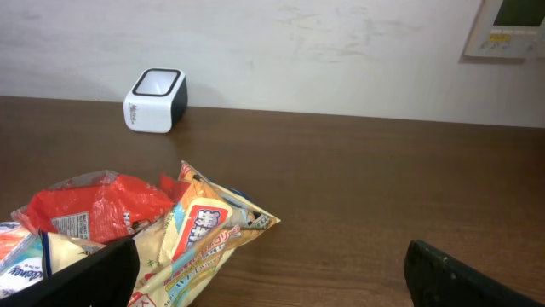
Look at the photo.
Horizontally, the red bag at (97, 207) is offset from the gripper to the left.
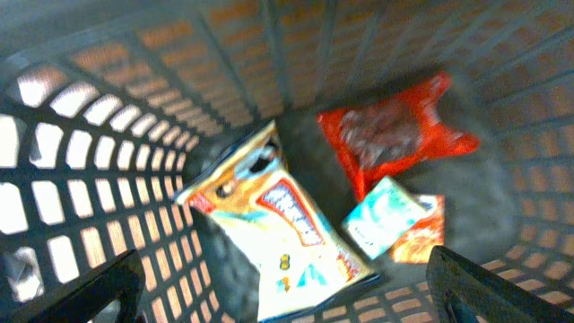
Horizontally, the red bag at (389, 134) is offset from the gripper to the right.
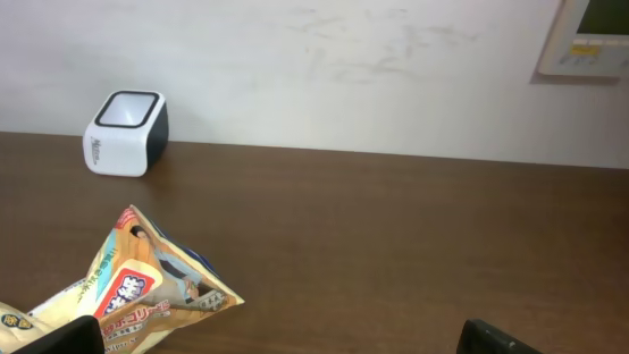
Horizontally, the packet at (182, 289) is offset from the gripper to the left.
